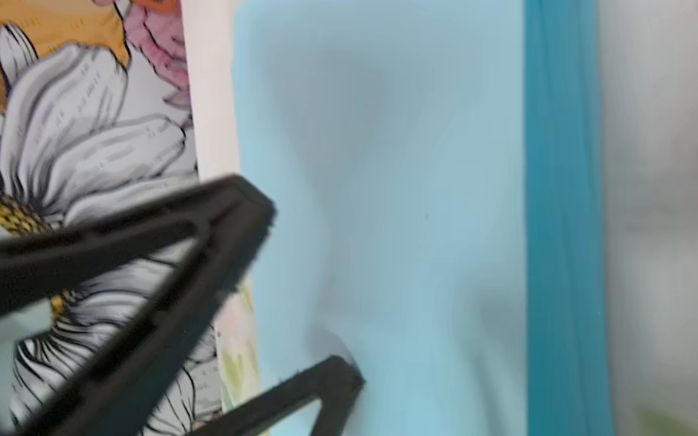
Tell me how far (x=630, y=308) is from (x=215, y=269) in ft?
0.260

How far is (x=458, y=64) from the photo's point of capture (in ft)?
0.375

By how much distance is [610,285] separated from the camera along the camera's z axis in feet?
0.295

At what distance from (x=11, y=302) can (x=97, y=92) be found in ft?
1.226

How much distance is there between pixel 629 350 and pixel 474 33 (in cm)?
6.8

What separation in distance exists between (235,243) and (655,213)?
0.264 ft

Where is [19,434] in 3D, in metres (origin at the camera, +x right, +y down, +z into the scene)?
(-0.050, 0.031, 0.087)

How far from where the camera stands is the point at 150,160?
1.494 ft

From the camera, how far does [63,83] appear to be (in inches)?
17.07

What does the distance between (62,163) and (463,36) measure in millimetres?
400

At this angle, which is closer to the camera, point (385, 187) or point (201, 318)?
point (201, 318)

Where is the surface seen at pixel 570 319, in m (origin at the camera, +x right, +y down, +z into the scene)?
(0.044, 0.019, 0.095)

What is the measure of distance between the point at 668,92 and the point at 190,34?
33.2cm

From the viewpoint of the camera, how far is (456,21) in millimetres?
114

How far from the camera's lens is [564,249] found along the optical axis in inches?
3.72

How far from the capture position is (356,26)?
6.09 inches

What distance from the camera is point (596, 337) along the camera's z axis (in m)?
0.091

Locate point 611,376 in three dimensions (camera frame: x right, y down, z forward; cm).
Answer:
(5.0, 2.8, 9.2)

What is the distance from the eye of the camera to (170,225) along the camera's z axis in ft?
0.377

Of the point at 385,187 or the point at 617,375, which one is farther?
the point at 385,187
